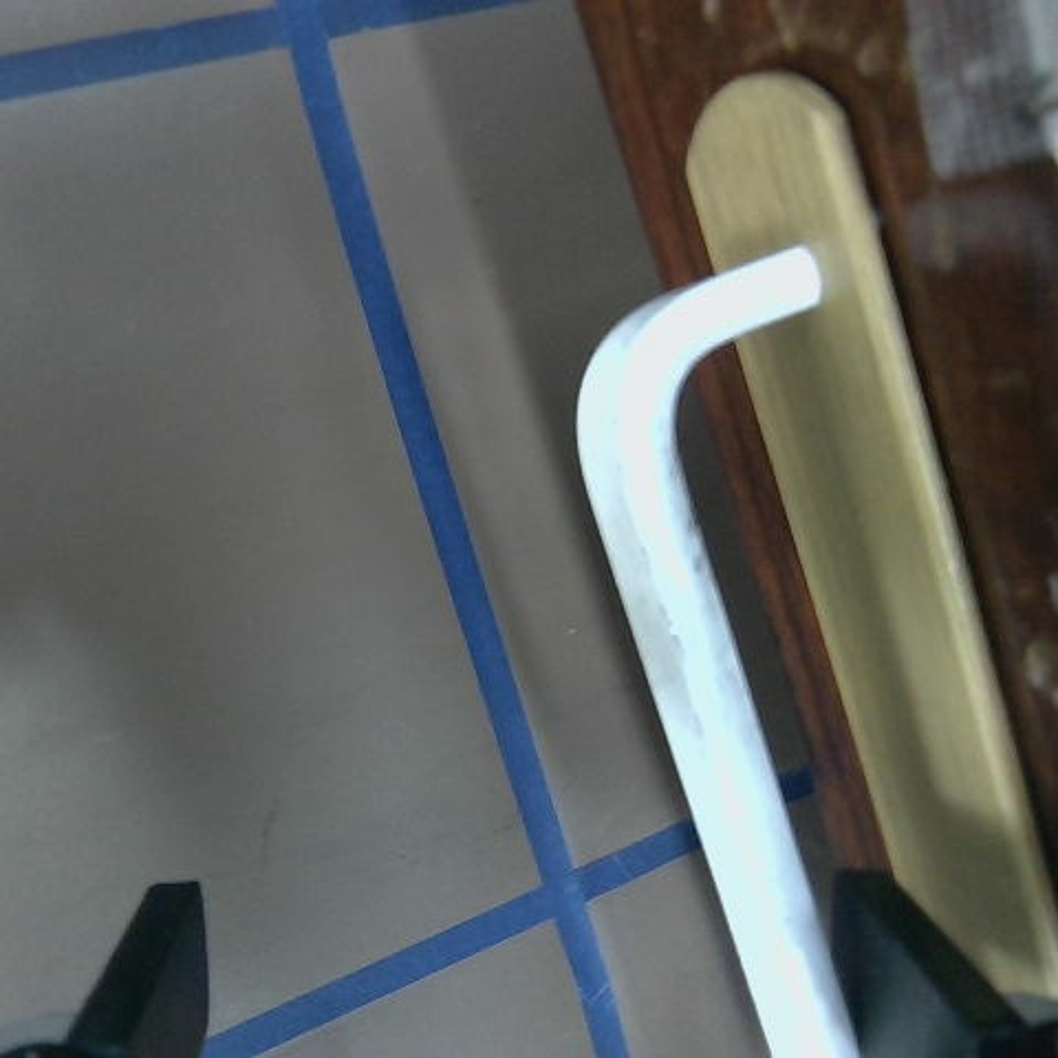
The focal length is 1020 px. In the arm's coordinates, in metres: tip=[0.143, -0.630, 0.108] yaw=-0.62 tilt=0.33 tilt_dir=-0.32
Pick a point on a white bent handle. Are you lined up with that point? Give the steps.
White bent handle: at (688, 640)
Where the gripper would land: (350, 750)
Offset right in the image ≈ 0.017 m
Offset up in the image ≈ 0.043 m
Image right, in the arm's axes = (cos(yaw), sin(yaw)) = (cos(-0.62), sin(-0.62)) = (0.814, -0.581)
Image up, in the arm's axes = (-sin(yaw), cos(yaw)) = (0.581, 0.814)
Move = offset right × image right + offset up × image up = 0.017 × (0.814, -0.581) + 0.043 × (0.581, 0.814) = (0.039, 0.025) m
New position = tip + move = (0.143, -0.630) + (0.039, 0.025) = (0.182, -0.605) m
Length of the move = √(0.039² + 0.025²) = 0.046 m
Lined up (within 0.02 m)? 0.046 ≥ 0.02, so no
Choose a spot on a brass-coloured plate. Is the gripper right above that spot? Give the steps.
Brass-coloured plate: at (865, 620)
Where the gripper would land: (350, 750)
Offset right in the image ≈ 0.054 m
Offset up in the image ≈ 0.043 m
Image right, in the arm's axes = (cos(yaw), sin(yaw)) = (cos(-0.62), sin(-0.62)) = (0.814, -0.581)
Image up, in the arm's axes = (-sin(yaw), cos(yaw)) = (0.581, 0.814)
Move = offset right × image right + offset up × image up = 0.054 × (0.814, -0.581) + 0.043 × (0.581, 0.814) = (0.069, 0.004) m
New position = tip + move = (0.143, -0.630) + (0.069, 0.004) = (0.212, -0.626) m
Length of the move = √(0.069² + 0.004²) = 0.069 m
Lined up (within 0.02 m)? 0.069 ≥ 0.02, so no
